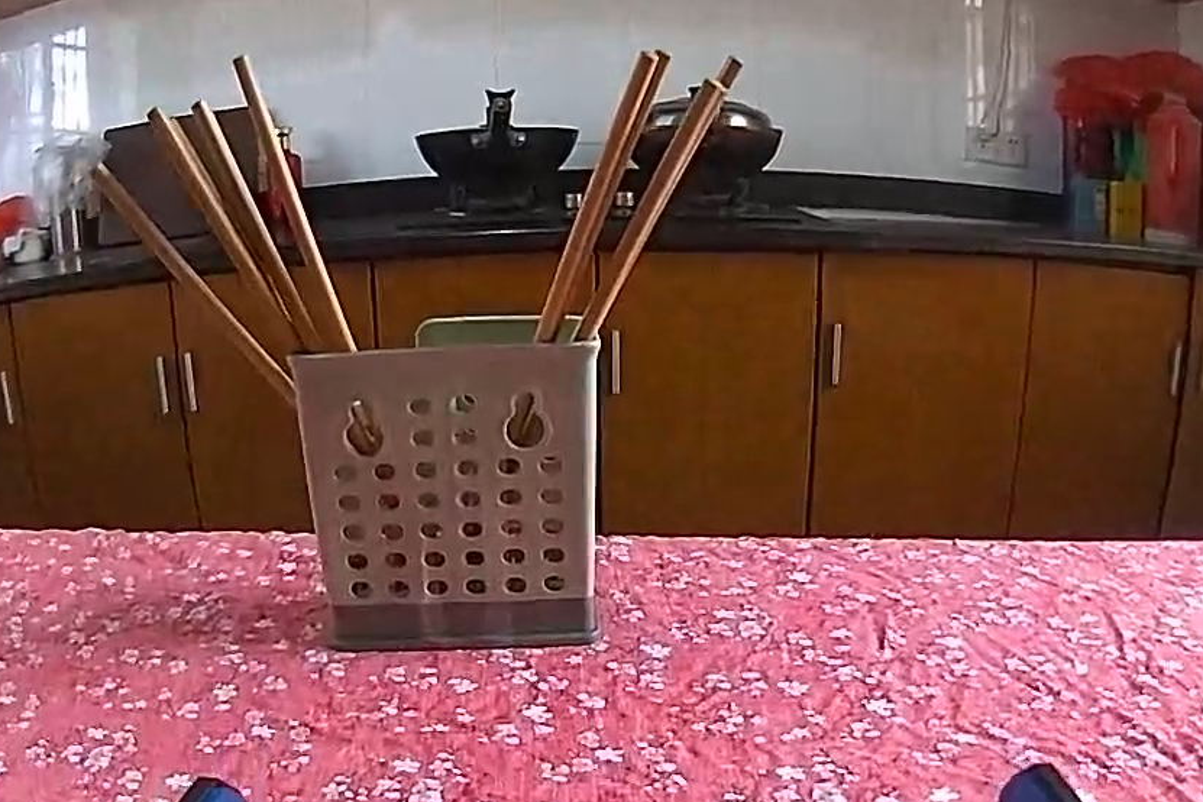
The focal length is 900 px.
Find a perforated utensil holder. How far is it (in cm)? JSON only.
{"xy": [448, 462], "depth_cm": 38.0}
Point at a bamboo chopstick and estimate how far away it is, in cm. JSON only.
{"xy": [647, 70], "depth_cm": 28.9}
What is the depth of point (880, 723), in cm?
35.7
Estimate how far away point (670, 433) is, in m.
1.557
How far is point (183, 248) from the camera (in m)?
1.561
